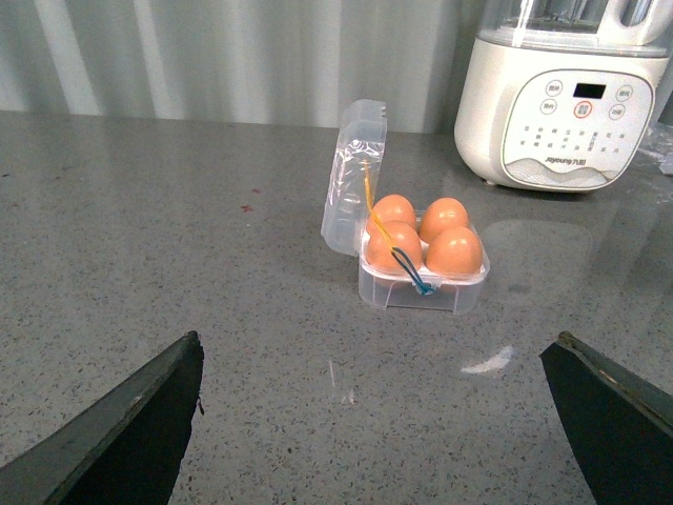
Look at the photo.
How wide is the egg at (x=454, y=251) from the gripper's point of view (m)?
0.039 meters.
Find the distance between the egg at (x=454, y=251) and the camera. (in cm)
30.8 centimeters.
